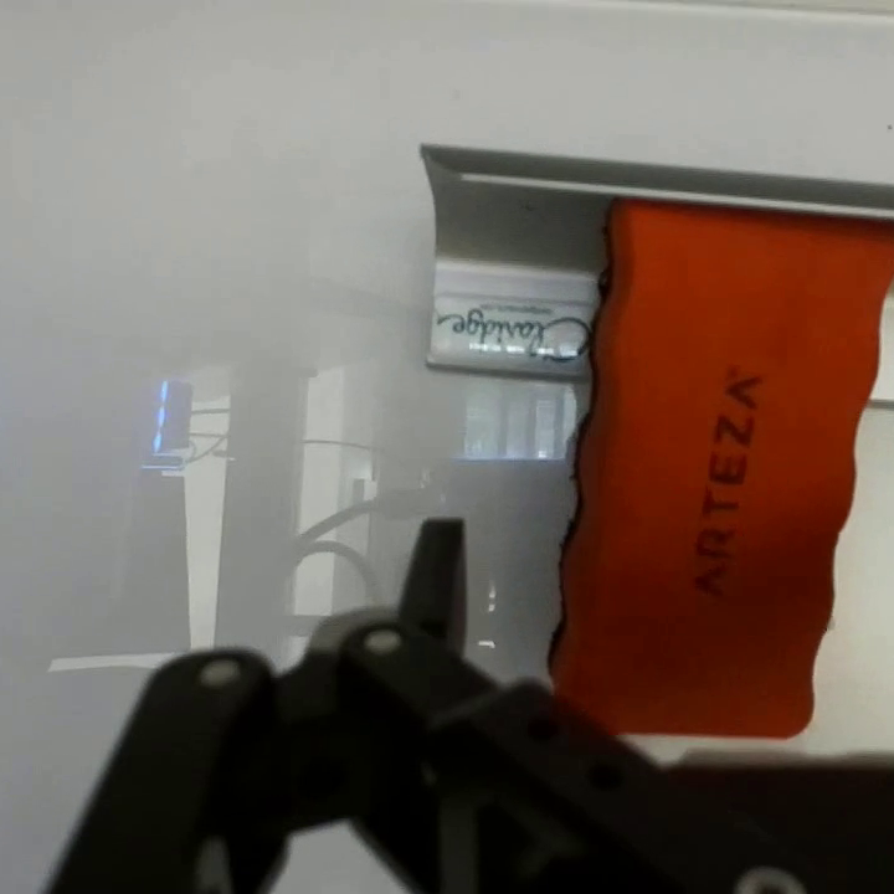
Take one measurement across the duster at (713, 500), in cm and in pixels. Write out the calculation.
Real span: about 10.6 cm
Edges: (678, 734), (758, 213)
Apparent span = sqrt((758 - 678)^2 + (734 - 213)^2) = 527 px
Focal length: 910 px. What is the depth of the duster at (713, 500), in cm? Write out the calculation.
Distance = focal length * real span / apparent span = 910 * 10.6 / 527 = 18.3 cm
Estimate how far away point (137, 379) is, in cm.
23.5
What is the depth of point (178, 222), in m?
0.237
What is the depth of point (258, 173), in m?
0.237
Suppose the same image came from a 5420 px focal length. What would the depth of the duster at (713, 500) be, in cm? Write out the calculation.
Distance = focal length * real span / apparent span = 5420 * 10.6 / 527 = 109.0 cm
